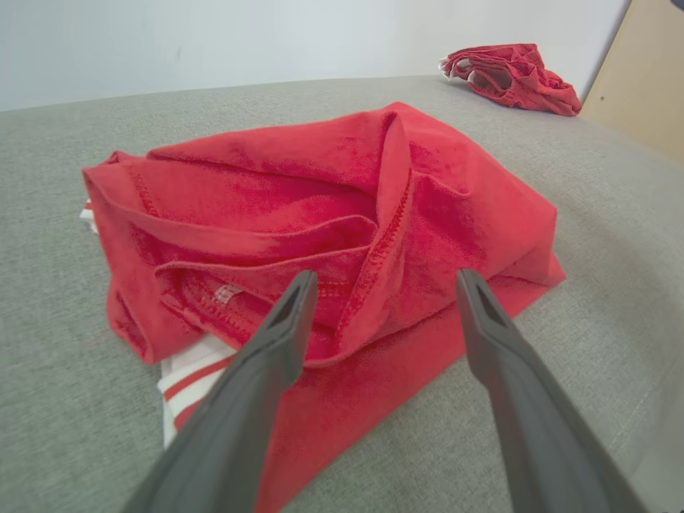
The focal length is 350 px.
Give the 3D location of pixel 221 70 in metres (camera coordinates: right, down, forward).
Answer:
(-0.178, -0.278, 0.545)

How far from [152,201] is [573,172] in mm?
353

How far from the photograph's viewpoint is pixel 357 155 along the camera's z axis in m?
0.167

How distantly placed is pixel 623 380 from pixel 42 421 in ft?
0.856

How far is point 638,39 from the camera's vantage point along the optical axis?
938mm

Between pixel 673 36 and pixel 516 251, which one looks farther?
pixel 673 36

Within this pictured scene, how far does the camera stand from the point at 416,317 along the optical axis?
0.524 ft

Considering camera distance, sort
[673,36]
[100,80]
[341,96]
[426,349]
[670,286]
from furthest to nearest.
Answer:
[673,36] → [100,80] → [341,96] → [670,286] → [426,349]

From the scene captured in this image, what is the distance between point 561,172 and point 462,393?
0.271 metres

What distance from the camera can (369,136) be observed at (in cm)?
17.1

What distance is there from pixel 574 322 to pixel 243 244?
0.188 metres

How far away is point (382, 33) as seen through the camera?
2.093ft

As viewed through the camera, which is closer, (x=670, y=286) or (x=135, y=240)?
(x=135, y=240)

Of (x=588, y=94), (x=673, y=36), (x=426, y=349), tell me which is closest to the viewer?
(x=426, y=349)

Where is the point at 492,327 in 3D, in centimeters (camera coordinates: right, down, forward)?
(3.7, 1.7, 8.0)

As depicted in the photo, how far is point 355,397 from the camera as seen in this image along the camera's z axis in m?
0.140

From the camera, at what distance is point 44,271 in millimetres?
162

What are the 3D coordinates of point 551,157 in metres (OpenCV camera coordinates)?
(0.216, -0.103, 0.335)

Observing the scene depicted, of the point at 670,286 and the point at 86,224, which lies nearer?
the point at 86,224

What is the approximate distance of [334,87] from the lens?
392 millimetres

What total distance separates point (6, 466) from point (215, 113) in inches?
10.30

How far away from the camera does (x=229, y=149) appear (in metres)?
0.162

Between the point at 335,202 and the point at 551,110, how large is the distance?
1.456 ft
